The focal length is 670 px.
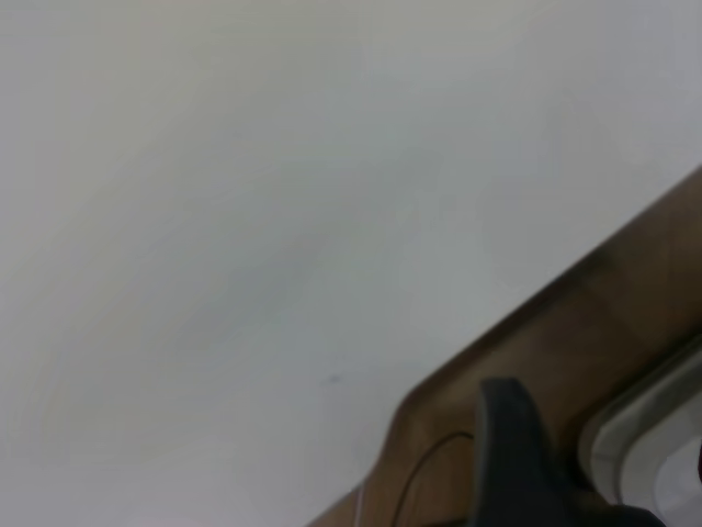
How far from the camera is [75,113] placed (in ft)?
1.526

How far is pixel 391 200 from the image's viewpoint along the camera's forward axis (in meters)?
0.417

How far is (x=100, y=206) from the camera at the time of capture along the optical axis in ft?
1.479

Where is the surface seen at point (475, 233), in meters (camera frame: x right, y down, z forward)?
(0.070, -0.022, 0.402)

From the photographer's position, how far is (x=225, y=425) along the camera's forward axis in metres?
0.404

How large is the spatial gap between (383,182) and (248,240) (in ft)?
0.307

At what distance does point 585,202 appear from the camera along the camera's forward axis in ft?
1.288

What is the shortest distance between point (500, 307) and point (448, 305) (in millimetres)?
30

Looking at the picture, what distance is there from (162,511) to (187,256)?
0.155 m

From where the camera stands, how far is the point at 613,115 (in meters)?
0.399

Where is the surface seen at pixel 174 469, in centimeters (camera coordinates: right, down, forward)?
(-10.9, 11.9, 40.4)

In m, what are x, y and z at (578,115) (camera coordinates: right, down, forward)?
(0.131, -0.092, 0.403)

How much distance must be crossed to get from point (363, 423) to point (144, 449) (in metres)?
0.136

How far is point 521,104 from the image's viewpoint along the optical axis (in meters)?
0.412

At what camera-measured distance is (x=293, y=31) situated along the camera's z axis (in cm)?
44.8

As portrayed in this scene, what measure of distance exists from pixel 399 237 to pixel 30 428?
0.860 feet

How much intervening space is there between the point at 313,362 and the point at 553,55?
23.7 cm

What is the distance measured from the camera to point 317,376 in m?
0.401
